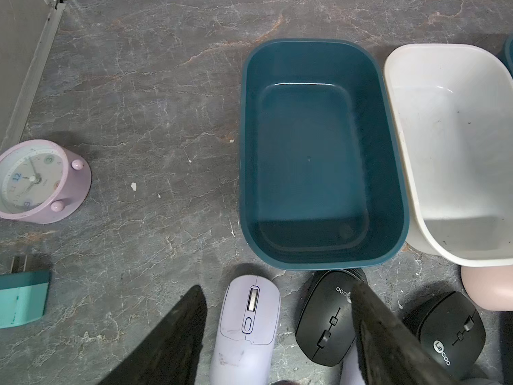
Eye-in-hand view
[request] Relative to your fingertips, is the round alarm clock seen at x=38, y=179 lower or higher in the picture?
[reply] In the picture, the round alarm clock seen at x=38, y=179 appears higher than the fingertips.
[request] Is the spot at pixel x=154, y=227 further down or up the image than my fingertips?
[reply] The spot at pixel x=154, y=227 is further up in the image.
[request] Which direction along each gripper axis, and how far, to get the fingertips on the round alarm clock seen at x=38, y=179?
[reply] Using the gripper's own axes, the move from the fingertips to the round alarm clock seen at x=38, y=179 is 27 cm to the left, 3 cm down and 16 cm forward.
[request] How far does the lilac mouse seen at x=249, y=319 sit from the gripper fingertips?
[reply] 15 cm.
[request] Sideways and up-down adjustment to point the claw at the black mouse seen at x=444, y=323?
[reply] Adjust 17 cm to the right and 14 cm down.
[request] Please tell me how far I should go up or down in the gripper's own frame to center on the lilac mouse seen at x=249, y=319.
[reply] The up/down offset of the lilac mouse seen at x=249, y=319 from the tool axis, in the gripper frame, is 13 cm down.
